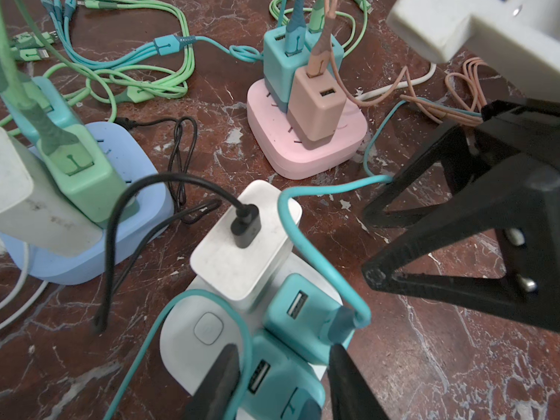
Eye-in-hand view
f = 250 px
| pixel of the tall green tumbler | no tall green tumbler in view |
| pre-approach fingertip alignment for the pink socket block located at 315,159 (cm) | right 2.8, up 3.1 |
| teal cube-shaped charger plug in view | yes |
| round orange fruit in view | no |
